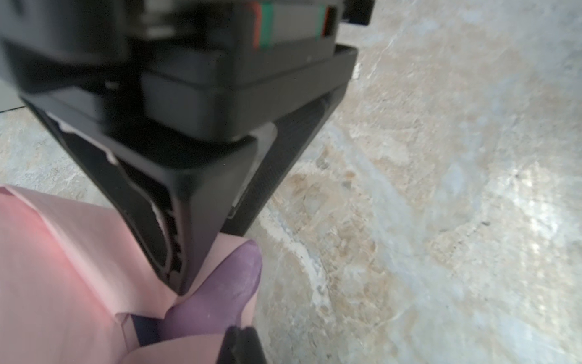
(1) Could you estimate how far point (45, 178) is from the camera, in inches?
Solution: 7.3
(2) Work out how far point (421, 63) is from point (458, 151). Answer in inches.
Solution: 1.7
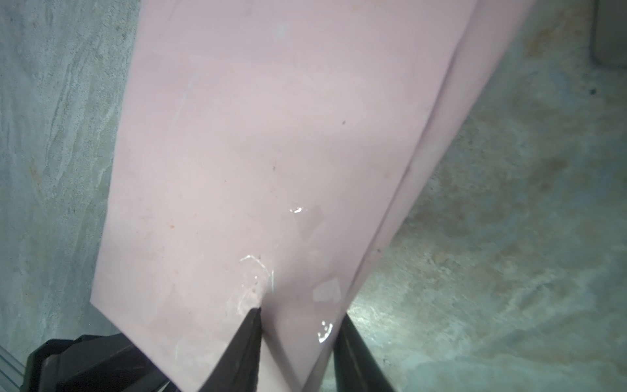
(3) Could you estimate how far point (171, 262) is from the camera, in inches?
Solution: 4.4
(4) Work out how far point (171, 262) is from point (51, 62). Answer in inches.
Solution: 14.0
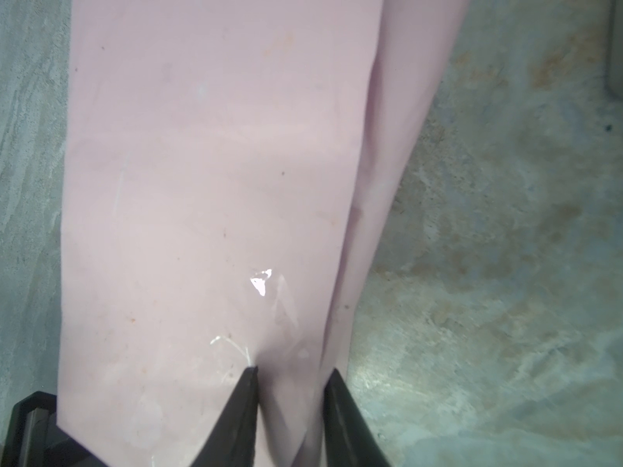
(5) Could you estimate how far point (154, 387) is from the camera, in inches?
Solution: 4.1
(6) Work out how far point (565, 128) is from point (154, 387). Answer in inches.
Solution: 8.0
